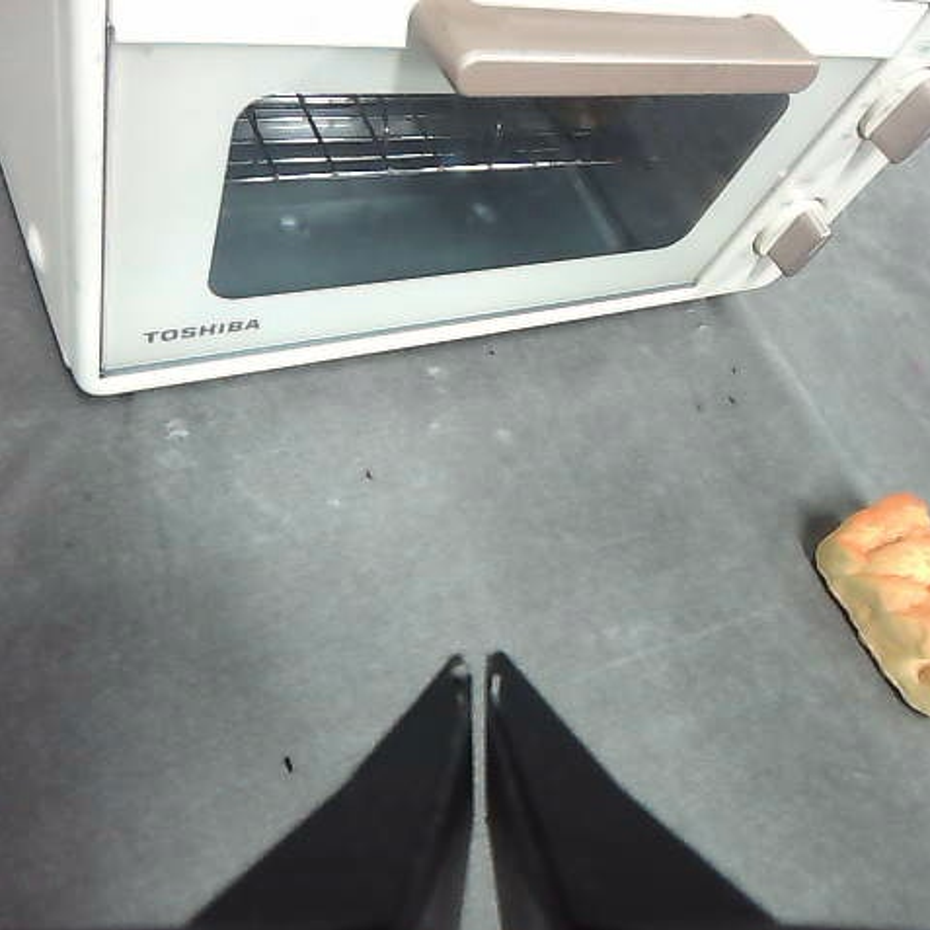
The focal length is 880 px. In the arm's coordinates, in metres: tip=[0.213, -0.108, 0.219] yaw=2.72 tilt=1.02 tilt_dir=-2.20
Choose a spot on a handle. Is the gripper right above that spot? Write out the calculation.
Handle: pixel (494, 49)
Going straight down, the gripper lands at: (288, 898)
Offset right in the image ≈ 0.003 m
Offset up in the image ≈ 0.160 m
Image right, in the arm's axes = (cos(yaw), sin(yaw)) = (cos(2.72), sin(2.72)) = (-0.912, 0.409)
Image up, in the arm's axes = (-sin(yaw), cos(yaw)) = (-0.409, -0.912)
Move = offset right × image right + offset up × image up = 0.003 × (-0.912, 0.409) + 0.160 × (-0.409, -0.912) = (-0.068, -0.145) m
New position = tip + move = (0.213, -0.108) + (-0.068, -0.145) = (0.145, -0.253) m
Length of the move = √((-0.068)² + (-0.145)²) = 0.160 m
Lined up (within 0.02 m)? 0.160 ≥ 0.02, so no
